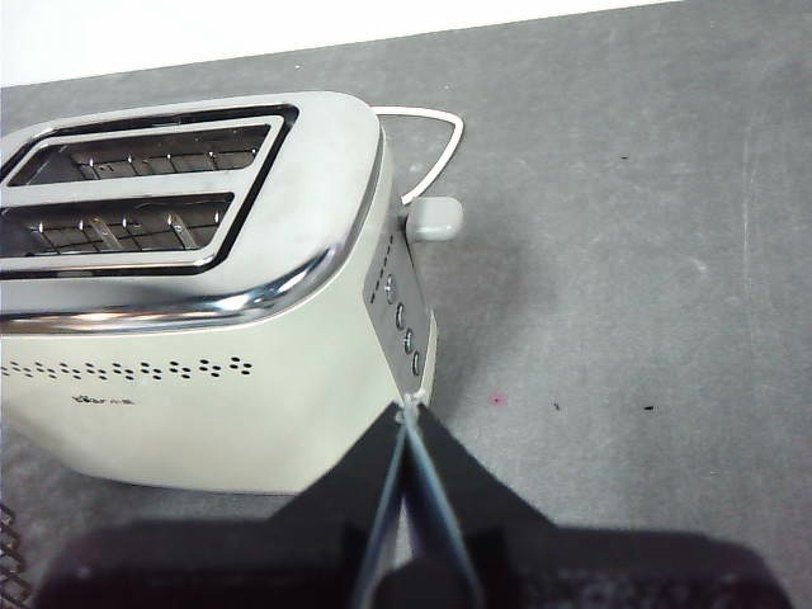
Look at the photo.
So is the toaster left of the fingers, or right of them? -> left
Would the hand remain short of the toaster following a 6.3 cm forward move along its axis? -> yes
